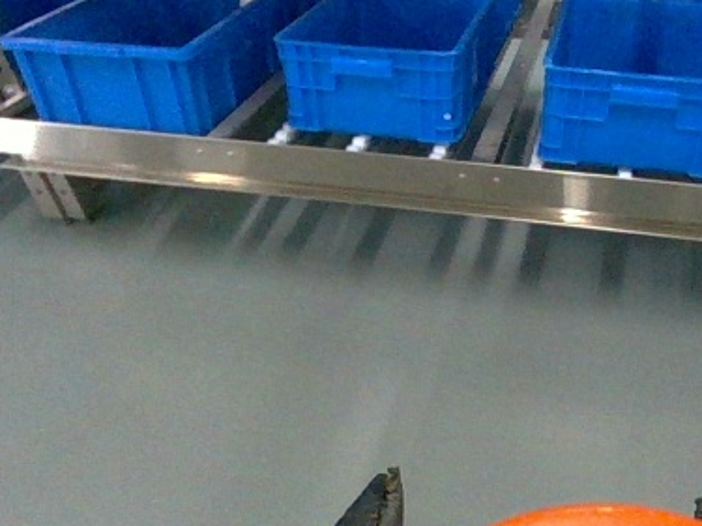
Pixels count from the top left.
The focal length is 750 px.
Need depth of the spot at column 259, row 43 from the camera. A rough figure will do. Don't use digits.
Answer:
one hundred fifty-six centimetres
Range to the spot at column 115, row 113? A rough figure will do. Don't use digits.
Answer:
one hundred forty-two centimetres
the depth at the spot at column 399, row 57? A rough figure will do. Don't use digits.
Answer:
one hundred twenty-six centimetres
